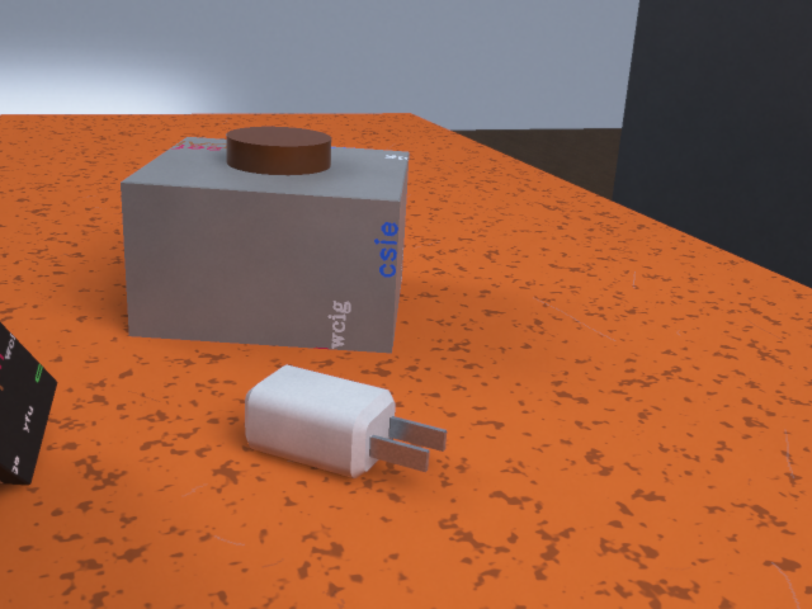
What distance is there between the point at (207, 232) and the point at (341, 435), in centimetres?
11.1 cm

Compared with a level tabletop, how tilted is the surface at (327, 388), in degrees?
0°

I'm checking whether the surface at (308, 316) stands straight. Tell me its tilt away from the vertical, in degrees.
0°

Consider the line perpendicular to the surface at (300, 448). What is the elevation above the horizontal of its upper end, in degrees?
1°

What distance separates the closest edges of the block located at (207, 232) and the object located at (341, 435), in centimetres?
5.7 cm

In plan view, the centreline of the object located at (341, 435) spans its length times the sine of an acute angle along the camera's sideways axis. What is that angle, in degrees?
67°

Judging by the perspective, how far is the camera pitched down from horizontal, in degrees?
21°

